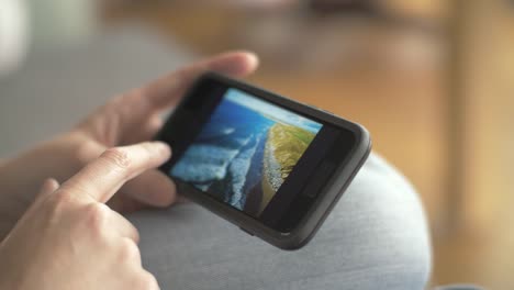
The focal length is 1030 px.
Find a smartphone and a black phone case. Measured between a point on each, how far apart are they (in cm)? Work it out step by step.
Smartphone: pixel (260, 158), depth ≈ 56.4 cm
Black phone case: pixel (326, 193), depth ≈ 52.0 cm
Offset across the image ≈ 3.7 cm
Depth offset = 56.4 - 52.0 = 4.4 cm
Total distance = sqrt(offset across the image^2 + depth offset^2) = sqrt(3.7^2 + 4.4^2) = 5.7 cm
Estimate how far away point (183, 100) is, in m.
0.648
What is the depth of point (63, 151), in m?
0.618
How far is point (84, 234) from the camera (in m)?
0.487
